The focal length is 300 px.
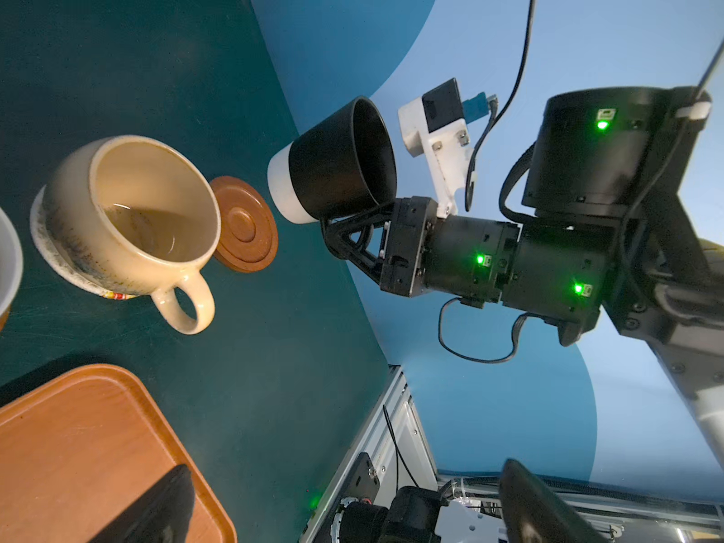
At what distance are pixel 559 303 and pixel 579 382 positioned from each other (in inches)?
16.98

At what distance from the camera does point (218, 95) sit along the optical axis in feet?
1.267

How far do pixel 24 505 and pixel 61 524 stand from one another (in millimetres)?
26

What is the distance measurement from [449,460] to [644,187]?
0.668 m

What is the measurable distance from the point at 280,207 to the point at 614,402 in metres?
0.594

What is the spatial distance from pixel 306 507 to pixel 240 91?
1.677 ft

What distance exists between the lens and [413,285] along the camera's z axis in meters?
0.219

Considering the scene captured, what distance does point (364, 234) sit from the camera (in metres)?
0.269

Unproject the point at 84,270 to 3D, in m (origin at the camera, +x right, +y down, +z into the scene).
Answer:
(-0.182, -0.001, 0.190)

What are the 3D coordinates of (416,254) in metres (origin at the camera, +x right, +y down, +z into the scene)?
(0.038, -0.009, 0.216)

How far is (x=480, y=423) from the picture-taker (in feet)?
1.999

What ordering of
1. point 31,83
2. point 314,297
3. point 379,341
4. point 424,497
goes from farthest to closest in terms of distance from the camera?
1. point 379,341
2. point 314,297
3. point 424,497
4. point 31,83

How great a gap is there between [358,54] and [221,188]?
0.294 meters

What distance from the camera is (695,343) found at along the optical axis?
0.524ft

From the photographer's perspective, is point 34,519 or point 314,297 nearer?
point 34,519

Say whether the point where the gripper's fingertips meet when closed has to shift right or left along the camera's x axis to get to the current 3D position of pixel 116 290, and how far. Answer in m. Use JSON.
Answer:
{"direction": "left", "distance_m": 0.170}

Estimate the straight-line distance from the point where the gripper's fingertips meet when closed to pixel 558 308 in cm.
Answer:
17.1

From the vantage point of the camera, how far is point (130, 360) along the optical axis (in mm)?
238

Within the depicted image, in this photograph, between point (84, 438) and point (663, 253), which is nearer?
point (663, 253)

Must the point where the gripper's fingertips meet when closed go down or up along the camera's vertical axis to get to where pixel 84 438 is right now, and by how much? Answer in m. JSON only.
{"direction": "down", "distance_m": 0.053}

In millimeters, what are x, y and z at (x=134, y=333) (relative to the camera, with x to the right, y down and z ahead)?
(-194, 50, 244)

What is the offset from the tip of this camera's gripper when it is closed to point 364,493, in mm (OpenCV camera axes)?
(8, 253, 343)

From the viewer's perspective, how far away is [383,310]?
60.0 centimetres

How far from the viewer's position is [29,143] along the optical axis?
0.722 ft

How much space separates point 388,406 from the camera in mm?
553

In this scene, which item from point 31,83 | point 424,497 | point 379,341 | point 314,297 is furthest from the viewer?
point 379,341
